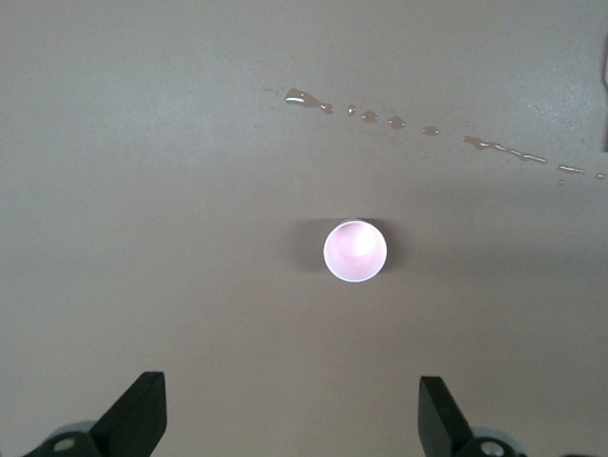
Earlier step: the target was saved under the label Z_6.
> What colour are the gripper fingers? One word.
Black
> What's the distance from my viewpoint to the cup seen at <355, 251>? Answer in a sentence.
The distance from the camera to the cup seen at <355, 251> is 59.7 cm.
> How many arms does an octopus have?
Eight arms
> What distance separates the point at <236, 39> from the camera? Answer in a sentence.
In this image, the depth of the point at <236, 39> is roughly 56.9 cm.
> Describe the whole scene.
A small round pink cup with a pale rim sits on a plain greyish surface. A broken line of clear liquid drops and streaks runs across the surface beyond it. Two dark gripper fingers show at the bottom edge.
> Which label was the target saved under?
Z_6
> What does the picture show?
A gripper's view of a small pink cup on a grey surface with a trail of spilled liquid.
